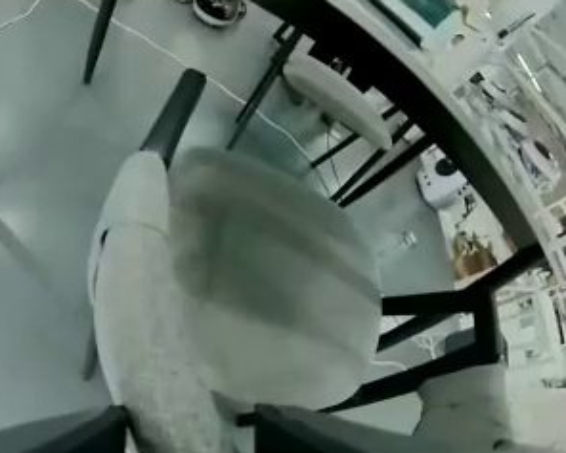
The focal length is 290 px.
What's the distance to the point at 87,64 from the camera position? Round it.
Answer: ~0.8 m
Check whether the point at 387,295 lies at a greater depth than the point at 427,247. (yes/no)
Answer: no
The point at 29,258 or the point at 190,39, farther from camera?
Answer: the point at 190,39
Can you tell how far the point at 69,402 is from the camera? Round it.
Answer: ~0.5 m
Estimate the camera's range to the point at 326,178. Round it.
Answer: ~1.5 m
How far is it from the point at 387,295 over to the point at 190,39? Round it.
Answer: ~1.7 m
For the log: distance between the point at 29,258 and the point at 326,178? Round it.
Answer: ~1.3 m
